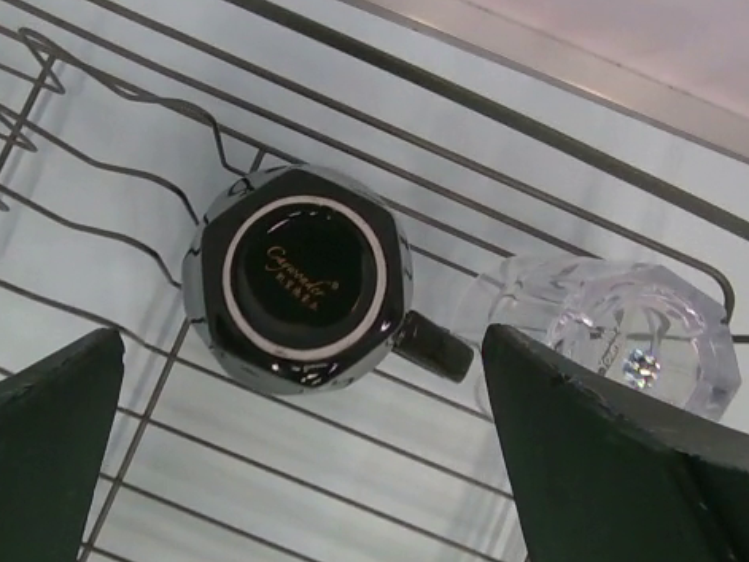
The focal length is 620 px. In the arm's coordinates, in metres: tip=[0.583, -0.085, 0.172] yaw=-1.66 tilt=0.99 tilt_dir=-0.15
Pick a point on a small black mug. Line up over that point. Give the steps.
Small black mug: pixel (299, 279)
Where the gripper would land: (294, 339)
Error right in the image ~ 0.001 m
Error up in the image ~ 0.017 m
Image right, in the arm's axes = (cos(yaw), sin(yaw)) = (cos(-1.66), sin(-1.66)) = (-0.089, -0.996)
Image up, in the arm's axes = (-sin(yaw), cos(yaw)) = (0.996, -0.089)
Move = error right * image right + error up * image up = 0.001 * (-0.089, -0.996) + 0.017 * (0.996, -0.089) = (0.017, -0.003) m
Goal = tip + move = (0.583, -0.085) + (0.017, -0.003) = (0.600, -0.088) m
Distance to move = sqrt(0.017**2 + (-0.003)**2) = 0.017 m
Lined up before moving (within 0.02 m)? 0.017 < 0.02, so yes
